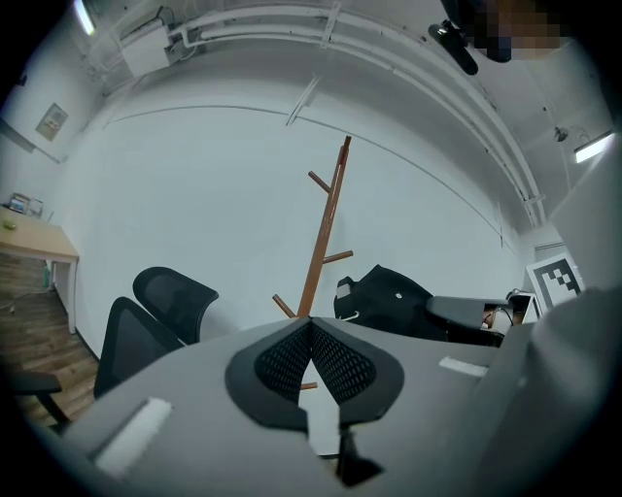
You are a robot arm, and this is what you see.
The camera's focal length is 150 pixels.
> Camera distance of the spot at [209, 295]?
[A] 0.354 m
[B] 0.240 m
[A] 0.354 m
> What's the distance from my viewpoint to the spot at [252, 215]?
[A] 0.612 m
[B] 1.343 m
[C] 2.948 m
[A] 0.612 m
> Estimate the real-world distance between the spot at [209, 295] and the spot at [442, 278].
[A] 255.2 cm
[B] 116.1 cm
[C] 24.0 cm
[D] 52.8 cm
[B] 116.1 cm
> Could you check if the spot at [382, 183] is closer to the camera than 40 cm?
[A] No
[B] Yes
[A] No
